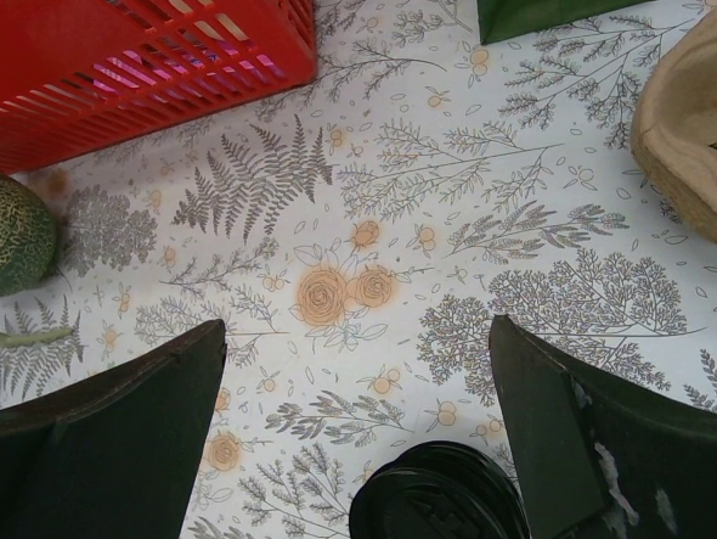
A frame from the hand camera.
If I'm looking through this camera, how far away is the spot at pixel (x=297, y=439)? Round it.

Approximately 13 in.

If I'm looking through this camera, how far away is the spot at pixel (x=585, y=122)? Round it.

Approximately 12 in.

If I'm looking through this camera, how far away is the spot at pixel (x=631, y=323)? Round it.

Approximately 11 in.

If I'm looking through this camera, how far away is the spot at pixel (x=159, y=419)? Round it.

Approximately 4 in.

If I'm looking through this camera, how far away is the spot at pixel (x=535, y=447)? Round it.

Approximately 4 in.

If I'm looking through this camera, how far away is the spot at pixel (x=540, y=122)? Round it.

Approximately 12 in.

